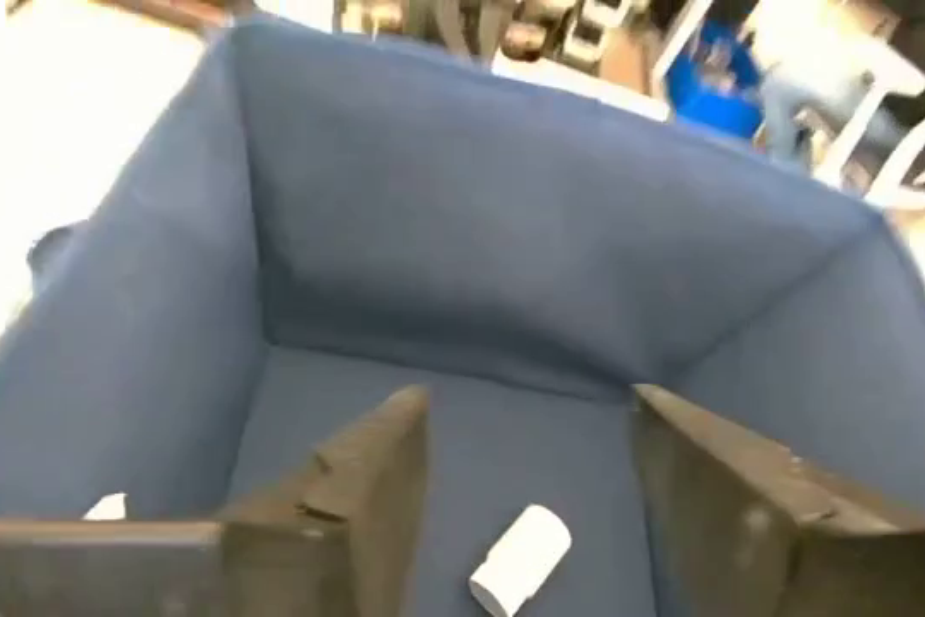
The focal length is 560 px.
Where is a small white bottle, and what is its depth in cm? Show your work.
Location: (523, 559)
Edge pixels: (496, 541), (544, 582)
Size in pixels = √((544 − 496)² + (582 − 541)²) = 63 px
Actual size ≈ 4.2 cm
Depth = focal length × actual size / size in pixels = 560 × 4.2 / 63 = 37.3 cm
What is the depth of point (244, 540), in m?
0.04
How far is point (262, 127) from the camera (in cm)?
29.8
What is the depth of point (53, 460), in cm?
17.9
